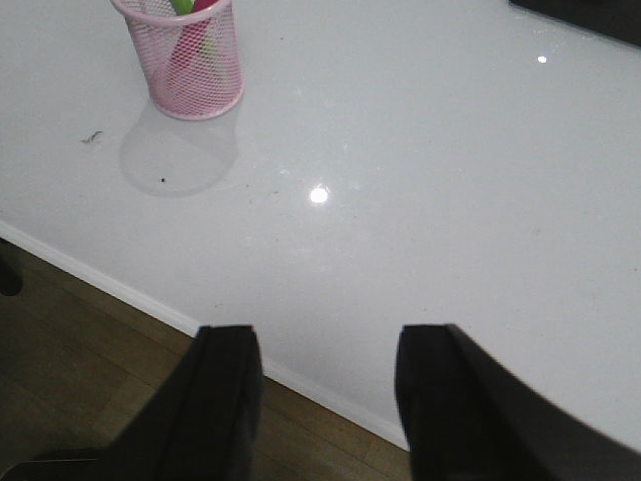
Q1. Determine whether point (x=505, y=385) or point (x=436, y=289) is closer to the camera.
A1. Point (x=505, y=385), I think.

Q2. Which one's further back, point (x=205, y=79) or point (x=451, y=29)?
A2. Farther: point (x=451, y=29)

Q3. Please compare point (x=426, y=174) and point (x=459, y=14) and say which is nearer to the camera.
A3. Closer: point (x=426, y=174)

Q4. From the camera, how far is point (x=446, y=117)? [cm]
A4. It's about 43.3 centimetres away.

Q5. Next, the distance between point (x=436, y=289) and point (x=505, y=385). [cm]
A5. My estimate is 27.6 centimetres.

